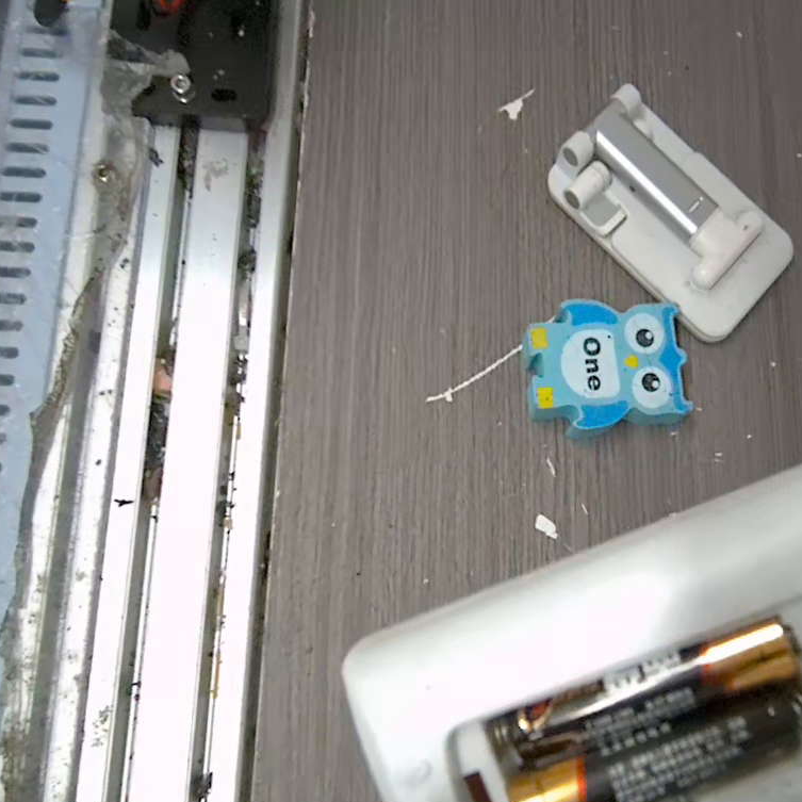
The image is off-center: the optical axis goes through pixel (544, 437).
xyz of the blue owl relative to the camera, in centimeters, axes x right, y down, z forward.
4.3, -4.0, 31.0
